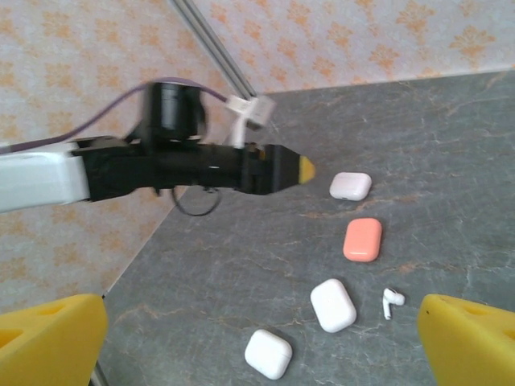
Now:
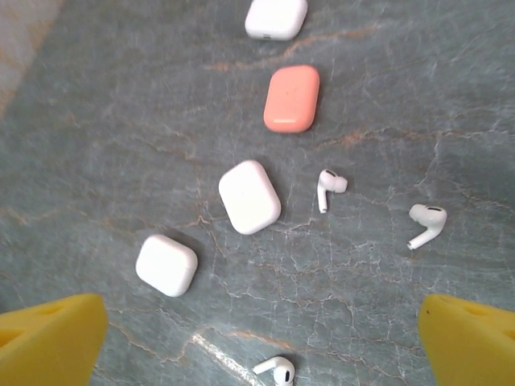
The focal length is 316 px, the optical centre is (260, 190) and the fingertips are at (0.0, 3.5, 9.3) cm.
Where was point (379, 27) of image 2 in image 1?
[421, 196]
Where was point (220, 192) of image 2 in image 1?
[311, 301]
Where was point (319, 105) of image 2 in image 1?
[382, 244]
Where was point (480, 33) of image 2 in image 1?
[489, 203]
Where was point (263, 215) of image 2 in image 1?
[343, 318]
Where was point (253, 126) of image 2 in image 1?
[335, 256]
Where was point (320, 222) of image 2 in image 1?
[386, 327]
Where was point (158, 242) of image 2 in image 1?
[262, 335]
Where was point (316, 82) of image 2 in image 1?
[379, 229]
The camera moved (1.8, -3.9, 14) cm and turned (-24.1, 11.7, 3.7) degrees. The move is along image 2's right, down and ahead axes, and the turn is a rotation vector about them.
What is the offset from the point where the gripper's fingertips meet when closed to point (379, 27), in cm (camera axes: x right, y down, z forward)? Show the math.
Match in image 1: (421, 196)
Lens distortion: small
Without the rotation = (421, 196) rotated by (24.1, -11.7, -3.7) degrees = (352, 52)
Shift in x = 352 - 379 = -27 px
Pixels from centre = 352 - 260 = 92 px
Depth = (focal length * move right - pixels from centre * move ahead) / shift = (316 * 1.8 - 92 * 14) / (-27) = (568.8 - 1288) / (-27) = -719.2 / (-27) = 26.6 cm
Right of the camera ~ 10.2 cm
Down from the camera ~ -13.8 cm
From the fingertips = (right, down, depth) - fingertips = (10.2, -13.8, 26.6) - (0.0, 3.5, 9.3) = (10.2, -17.3, 17.3) cm
Would closing now pinch that exact spot? no
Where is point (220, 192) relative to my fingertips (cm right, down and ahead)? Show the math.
Match in image 1: (311, 301)
Lens distortion: small
Without the rotation = (311, 301) rotated by (24.1, -11.7, -3.7) degrees = (247, 162)
Shift in y = 162 - 192 = -30 px
Pixels from centre = 162 - 190 = -28 px
Depth = (focal length * move down - pixels from centre * move ahead) / shift = (316 * (-3.9) - (-28) * 14) / (-30) = (-1232.4 - (-392)) / (-30) = -840.4 / (-30) = 28.0 cm
Right of the camera = (x - centre x) * depth / focal length = (220 - 260) * 28.0 / 316 = -3.5 cm
Down from the camera = (y - centre y) * depth / focal length = (192 - 190) * 28.0 / 316 = 0.2 cm
From the fingertips = (right, down, depth) - fingertips = (-3.5, 0.2, 28.0) - (0.0, 3.5, 9.3) = (-3.5, -3.3, 18.7) cm
Would closing now pinch that exact spot? no
